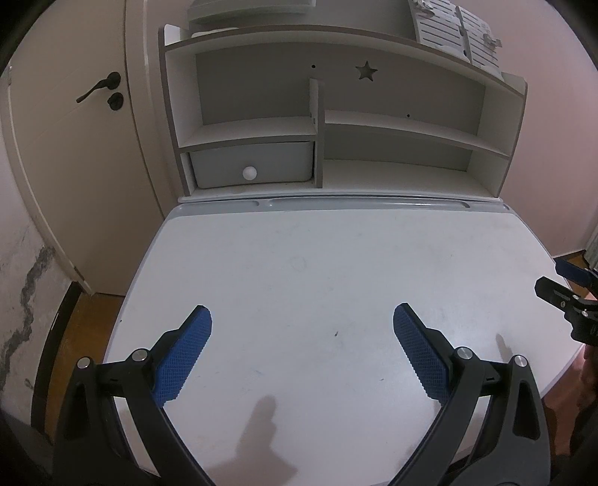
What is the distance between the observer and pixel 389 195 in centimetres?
40.4

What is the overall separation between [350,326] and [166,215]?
25.41 inches

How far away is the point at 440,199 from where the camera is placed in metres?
0.405

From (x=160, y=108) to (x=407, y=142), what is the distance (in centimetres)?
62.2

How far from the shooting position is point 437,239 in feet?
1.024

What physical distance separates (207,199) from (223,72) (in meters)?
0.282

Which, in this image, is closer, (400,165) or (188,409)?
(188,409)

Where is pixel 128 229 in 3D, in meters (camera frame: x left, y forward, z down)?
(0.612, 0.655, -0.047)

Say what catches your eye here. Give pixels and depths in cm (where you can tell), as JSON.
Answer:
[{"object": "small drawer", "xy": [250, 165], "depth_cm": 39.1}, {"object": "black handle", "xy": [113, 80]}]

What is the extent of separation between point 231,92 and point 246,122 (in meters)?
0.080

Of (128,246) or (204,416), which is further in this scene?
(128,246)

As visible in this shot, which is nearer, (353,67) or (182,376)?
(182,376)

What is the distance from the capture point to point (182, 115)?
33.5 centimetres

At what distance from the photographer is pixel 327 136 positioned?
48.4cm

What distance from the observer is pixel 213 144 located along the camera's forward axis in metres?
0.347

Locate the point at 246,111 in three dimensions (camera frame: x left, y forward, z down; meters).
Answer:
(0.117, 0.436, -0.287)

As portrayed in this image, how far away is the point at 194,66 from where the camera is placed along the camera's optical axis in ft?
1.113

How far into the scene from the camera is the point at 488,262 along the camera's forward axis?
27.1 centimetres
